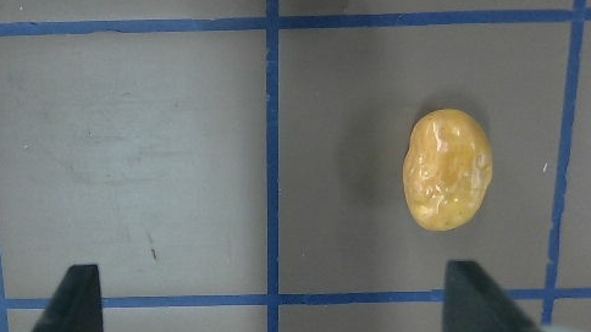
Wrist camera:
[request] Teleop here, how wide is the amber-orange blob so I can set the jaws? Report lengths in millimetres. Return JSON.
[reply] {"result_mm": 65}
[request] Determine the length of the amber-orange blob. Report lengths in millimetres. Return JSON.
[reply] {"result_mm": 92}
